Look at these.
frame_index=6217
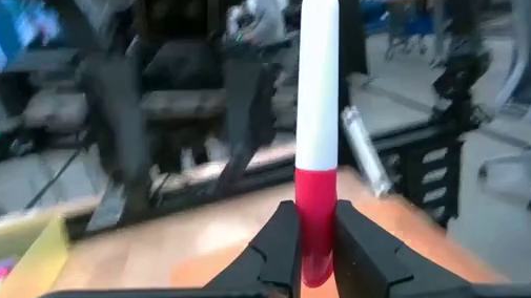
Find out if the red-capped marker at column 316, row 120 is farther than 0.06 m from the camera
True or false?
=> True
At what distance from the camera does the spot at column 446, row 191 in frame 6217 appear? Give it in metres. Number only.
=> 0.645
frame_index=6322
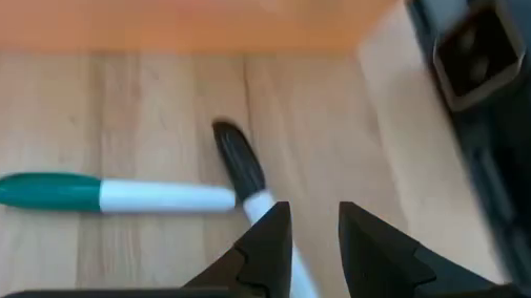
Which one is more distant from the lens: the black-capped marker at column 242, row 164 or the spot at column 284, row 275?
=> black-capped marker at column 242, row 164
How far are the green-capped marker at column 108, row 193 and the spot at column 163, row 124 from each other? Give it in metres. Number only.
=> 0.041
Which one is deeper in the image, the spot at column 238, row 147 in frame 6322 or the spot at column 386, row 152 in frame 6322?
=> spot at column 386, row 152 in frame 6322
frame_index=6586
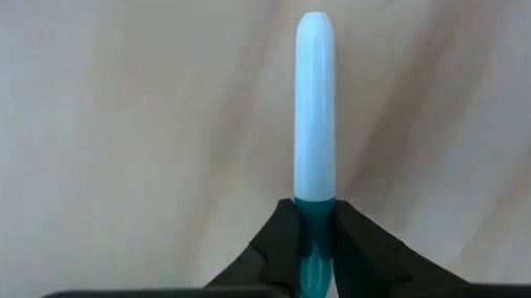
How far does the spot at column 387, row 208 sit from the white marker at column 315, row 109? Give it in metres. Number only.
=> 0.049
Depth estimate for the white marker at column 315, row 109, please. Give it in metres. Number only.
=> 0.091
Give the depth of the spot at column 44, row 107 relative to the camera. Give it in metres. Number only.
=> 0.127
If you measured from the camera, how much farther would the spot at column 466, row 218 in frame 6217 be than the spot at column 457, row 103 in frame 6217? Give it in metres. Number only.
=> 0.962
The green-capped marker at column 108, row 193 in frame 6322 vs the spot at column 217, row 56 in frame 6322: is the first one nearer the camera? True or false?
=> True
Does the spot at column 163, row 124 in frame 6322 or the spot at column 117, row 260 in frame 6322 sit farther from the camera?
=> spot at column 163, row 124 in frame 6322
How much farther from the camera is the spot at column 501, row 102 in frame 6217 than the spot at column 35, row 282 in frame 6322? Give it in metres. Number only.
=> 1.498
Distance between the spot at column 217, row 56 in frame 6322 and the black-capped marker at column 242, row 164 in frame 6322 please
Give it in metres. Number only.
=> 0.064
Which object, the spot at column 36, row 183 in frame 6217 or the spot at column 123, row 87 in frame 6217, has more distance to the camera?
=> spot at column 36, row 183 in frame 6217
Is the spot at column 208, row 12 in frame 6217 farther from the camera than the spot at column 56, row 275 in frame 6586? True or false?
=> True
